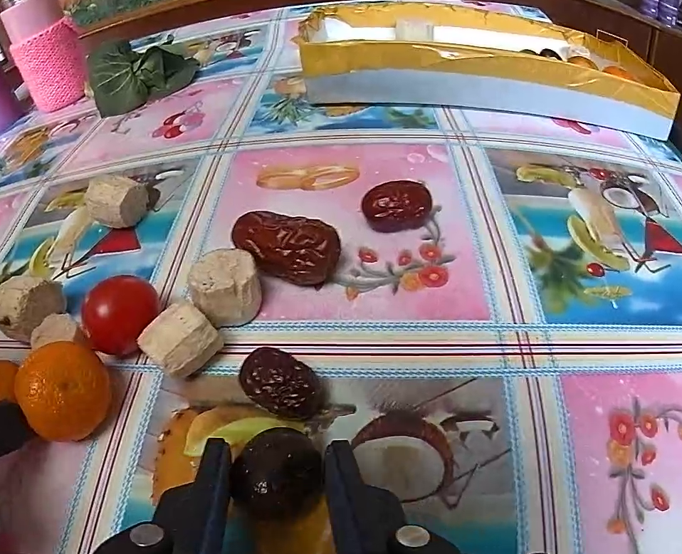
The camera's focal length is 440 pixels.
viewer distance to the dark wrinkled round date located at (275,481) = 10.4 centimeters.
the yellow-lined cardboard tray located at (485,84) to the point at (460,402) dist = 22.0 centimeters.
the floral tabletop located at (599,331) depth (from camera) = 15.2 centimeters.
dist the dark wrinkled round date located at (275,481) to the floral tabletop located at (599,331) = 13.4 centimeters.
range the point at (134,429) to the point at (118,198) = 12.1 centimeters.
